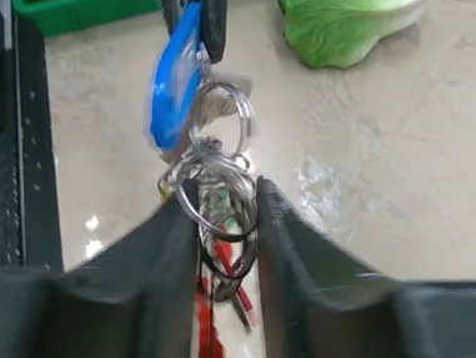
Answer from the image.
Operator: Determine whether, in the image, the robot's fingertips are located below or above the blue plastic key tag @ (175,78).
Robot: below
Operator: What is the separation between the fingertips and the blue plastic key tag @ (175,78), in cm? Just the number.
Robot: 5.1
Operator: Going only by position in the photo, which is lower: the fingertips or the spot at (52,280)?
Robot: the spot at (52,280)
